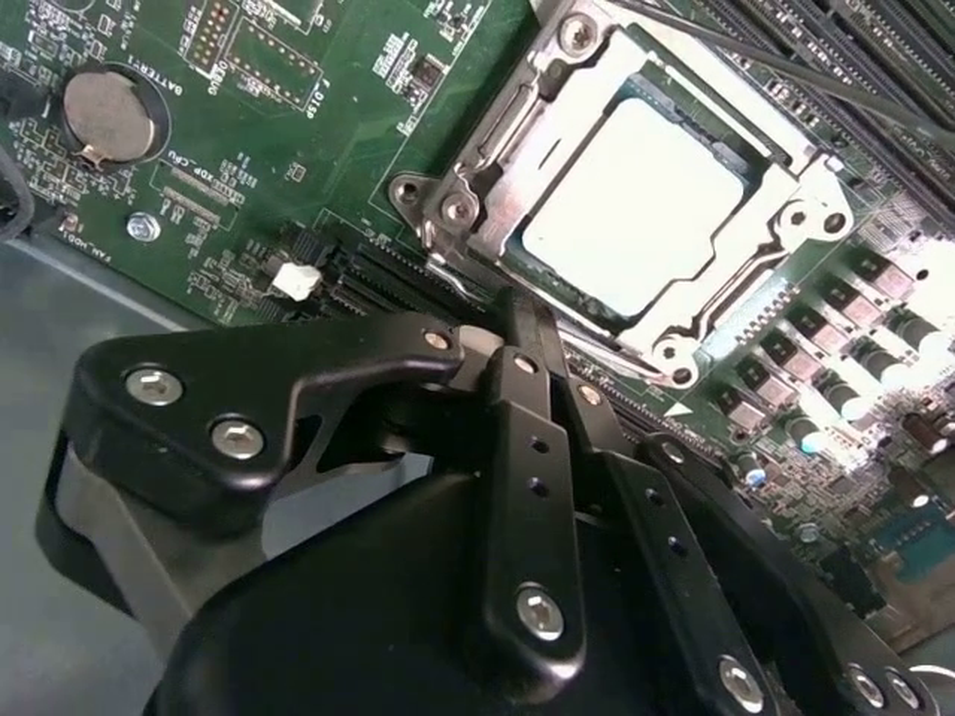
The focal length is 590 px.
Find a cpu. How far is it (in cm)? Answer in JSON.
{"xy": [634, 202], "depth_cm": 14.3}
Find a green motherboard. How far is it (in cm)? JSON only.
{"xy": [300, 166], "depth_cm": 14.8}
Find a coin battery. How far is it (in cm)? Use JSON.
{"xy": [109, 118], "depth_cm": 13.7}
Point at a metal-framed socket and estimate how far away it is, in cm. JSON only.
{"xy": [642, 90], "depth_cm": 13.5}
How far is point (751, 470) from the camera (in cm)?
18.4
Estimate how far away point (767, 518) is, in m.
0.21
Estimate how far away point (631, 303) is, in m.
0.16
